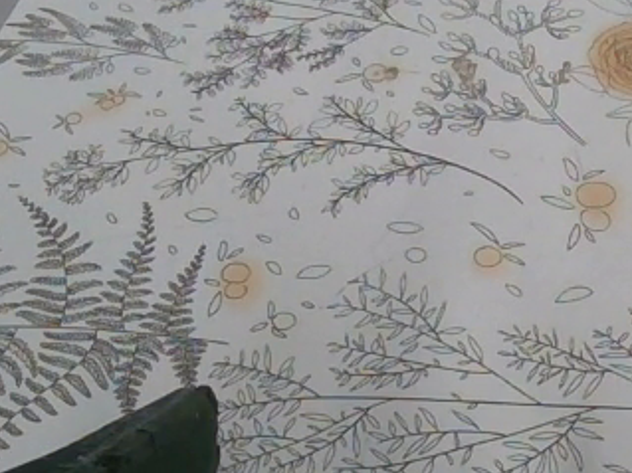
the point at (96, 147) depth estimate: 0.31 m
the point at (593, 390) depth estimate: 0.23 m
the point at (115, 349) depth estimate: 0.27 m
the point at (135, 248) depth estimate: 0.29 m
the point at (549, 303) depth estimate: 0.25 m
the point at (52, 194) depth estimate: 0.31 m
